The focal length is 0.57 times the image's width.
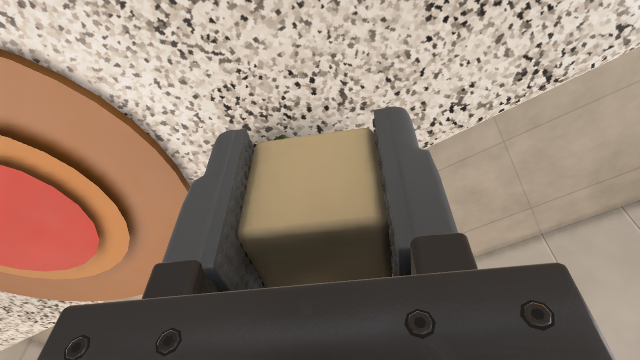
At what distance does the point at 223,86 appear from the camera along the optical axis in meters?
0.272

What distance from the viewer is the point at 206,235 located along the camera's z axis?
3.55 inches

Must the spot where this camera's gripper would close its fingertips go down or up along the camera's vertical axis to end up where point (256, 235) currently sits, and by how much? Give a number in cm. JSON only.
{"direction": "down", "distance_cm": 2.1}

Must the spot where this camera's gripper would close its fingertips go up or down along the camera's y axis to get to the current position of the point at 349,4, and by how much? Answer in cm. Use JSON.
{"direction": "up", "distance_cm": 10.4}

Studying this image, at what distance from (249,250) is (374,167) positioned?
1.64 inches

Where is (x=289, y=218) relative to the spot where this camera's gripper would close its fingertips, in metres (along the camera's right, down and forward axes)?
(-0.008, 0.017, -0.034)

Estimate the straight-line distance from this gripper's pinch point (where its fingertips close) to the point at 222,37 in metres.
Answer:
0.159

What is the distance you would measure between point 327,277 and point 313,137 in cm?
4.4

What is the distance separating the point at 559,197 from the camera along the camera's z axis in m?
1.425

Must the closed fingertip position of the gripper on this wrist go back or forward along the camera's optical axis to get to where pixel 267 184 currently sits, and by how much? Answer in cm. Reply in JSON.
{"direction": "back", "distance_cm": 2.4}

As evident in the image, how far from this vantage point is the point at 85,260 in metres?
0.380

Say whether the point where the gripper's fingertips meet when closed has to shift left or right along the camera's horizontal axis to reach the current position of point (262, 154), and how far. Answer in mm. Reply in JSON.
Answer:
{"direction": "left", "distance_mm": 18}

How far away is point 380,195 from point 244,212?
0.122 feet

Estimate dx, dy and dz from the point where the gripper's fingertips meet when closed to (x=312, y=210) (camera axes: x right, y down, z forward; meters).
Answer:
(-0.002, 0.015, -0.034)

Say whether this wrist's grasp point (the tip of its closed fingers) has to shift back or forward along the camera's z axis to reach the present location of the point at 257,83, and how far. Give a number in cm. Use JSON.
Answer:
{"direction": "forward", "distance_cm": 13.9}

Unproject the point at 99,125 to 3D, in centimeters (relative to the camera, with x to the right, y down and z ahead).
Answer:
(-16.8, -4.2, 28.3)

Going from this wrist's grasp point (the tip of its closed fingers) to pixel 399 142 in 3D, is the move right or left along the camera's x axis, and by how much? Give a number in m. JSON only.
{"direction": "right", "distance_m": 0.022}

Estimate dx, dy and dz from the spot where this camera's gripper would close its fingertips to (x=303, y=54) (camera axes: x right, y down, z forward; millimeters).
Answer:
(-11, -80, 125)

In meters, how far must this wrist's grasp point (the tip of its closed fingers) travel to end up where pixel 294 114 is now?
0.166

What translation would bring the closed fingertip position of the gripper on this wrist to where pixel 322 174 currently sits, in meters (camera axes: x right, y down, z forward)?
(0.001, 0.005, -0.025)
